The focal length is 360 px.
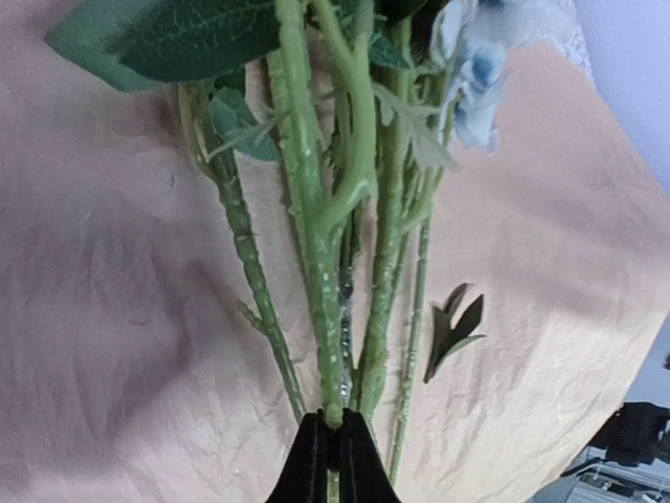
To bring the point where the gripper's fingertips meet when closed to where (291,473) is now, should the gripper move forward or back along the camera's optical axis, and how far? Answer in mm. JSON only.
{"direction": "back", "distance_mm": 30}

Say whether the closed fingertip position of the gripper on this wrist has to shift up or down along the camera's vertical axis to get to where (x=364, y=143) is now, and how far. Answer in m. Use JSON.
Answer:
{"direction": "up", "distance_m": 0.072}

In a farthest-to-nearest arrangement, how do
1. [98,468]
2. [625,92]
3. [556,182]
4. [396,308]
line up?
[625,92], [556,182], [396,308], [98,468]

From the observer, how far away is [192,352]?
0.369 ft

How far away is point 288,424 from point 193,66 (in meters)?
0.132

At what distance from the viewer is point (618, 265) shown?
19.7 centimetres

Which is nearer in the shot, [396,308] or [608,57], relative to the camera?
[396,308]

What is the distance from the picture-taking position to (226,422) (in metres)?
0.118

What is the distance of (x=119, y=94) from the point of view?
0.323 feet

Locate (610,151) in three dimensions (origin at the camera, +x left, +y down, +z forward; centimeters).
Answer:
(-21.8, -7.4, 21.3)

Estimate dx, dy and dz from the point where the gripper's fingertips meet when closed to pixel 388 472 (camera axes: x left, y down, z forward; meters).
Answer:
(-0.032, 0.078, 0.082)

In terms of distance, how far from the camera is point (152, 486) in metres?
0.096

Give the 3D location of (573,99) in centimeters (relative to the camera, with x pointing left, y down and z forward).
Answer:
(-18.7, -11.5, 21.7)

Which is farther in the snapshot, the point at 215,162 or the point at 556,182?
the point at 556,182

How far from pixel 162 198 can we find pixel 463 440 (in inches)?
8.45

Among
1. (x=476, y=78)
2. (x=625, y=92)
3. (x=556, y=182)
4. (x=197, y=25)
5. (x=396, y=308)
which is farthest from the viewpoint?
(x=625, y=92)

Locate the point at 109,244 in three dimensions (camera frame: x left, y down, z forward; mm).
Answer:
(71, -1, 99)

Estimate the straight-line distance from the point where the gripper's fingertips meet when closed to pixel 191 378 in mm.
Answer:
53

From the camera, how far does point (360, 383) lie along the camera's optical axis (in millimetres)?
132

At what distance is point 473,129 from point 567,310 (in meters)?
0.142

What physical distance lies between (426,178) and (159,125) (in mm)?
90

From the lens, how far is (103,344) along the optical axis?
0.095 meters

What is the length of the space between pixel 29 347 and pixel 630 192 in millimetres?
358

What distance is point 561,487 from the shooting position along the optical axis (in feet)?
1.477

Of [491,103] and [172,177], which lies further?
[491,103]

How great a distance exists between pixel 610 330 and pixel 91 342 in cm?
29.3

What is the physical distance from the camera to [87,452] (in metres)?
0.084
